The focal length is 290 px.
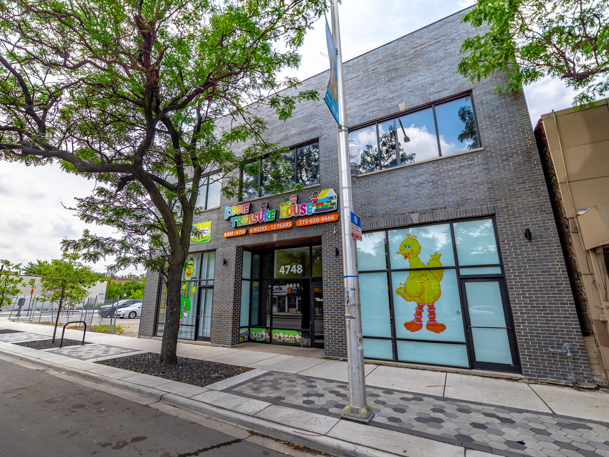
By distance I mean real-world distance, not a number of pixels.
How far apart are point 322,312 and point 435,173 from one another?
249 inches

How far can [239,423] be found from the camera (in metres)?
4.82

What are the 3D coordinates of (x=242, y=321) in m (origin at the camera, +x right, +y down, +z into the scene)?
(-2.71, 4.01, 12.16)

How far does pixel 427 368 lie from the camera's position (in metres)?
7.83

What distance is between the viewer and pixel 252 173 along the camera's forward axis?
10911mm

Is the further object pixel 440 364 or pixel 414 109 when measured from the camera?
pixel 414 109

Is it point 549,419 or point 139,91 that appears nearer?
point 549,419

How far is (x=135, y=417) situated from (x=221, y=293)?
23.3ft

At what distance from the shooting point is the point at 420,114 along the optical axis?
9.45 metres

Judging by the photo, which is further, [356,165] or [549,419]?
[356,165]

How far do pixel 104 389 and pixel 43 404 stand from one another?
3.87ft

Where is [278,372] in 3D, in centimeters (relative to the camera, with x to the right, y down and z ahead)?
(-72, 387, 765)

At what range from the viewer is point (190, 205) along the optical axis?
9215 millimetres

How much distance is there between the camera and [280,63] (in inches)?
334

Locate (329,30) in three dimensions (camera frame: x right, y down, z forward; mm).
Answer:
(486, -3912, 5728)

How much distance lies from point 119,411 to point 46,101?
8.38 meters

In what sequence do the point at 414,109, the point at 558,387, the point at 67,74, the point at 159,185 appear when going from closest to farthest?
1. the point at 558,387
2. the point at 67,74
3. the point at 414,109
4. the point at 159,185

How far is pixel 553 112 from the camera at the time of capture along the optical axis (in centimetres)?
745

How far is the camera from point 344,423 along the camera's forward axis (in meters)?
4.59

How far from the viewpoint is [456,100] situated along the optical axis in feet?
29.6

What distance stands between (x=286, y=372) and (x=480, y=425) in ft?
14.8

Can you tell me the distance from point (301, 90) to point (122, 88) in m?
6.74

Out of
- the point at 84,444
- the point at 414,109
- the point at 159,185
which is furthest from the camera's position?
the point at 159,185
